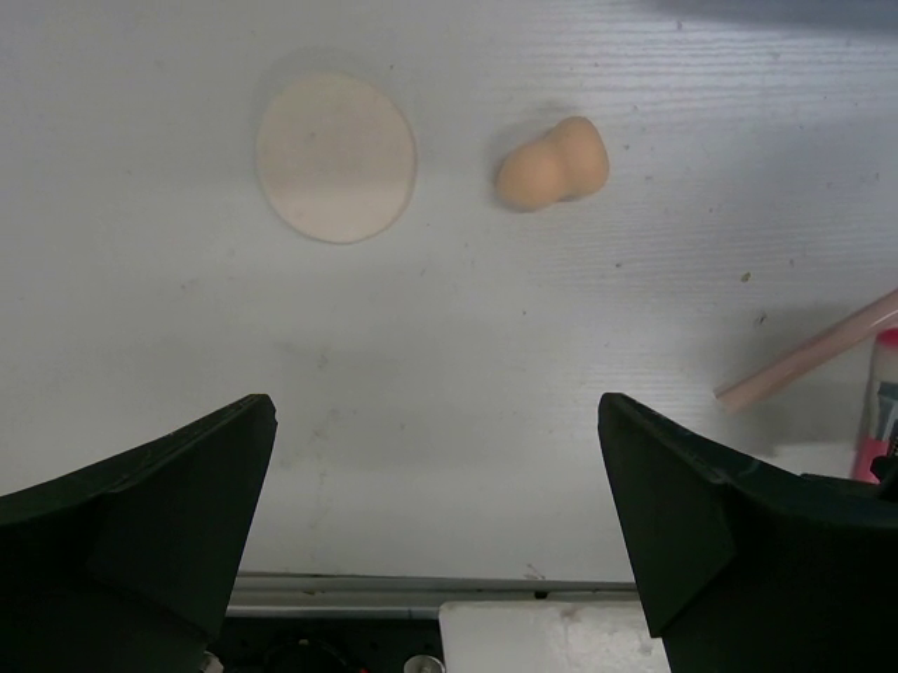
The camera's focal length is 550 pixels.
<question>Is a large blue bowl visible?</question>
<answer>No.</answer>
<question>For my lab report, what is the width of the cream round puff? [cm] Just the number. Answer "NOT_FOUND" if you can't see it.</question>
<answer>8.9</answer>
